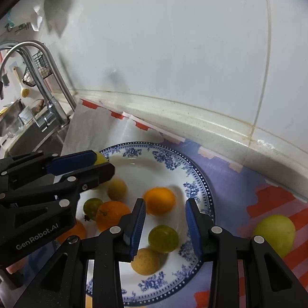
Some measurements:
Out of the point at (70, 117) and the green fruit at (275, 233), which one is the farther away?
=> the point at (70, 117)
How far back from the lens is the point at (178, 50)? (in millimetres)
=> 127 millimetres
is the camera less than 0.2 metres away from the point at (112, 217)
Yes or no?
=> yes
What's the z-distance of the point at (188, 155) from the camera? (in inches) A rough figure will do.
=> 7 inches
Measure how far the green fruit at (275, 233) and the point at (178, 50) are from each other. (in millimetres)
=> 201 millimetres
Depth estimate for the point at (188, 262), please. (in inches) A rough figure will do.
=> 4 inches
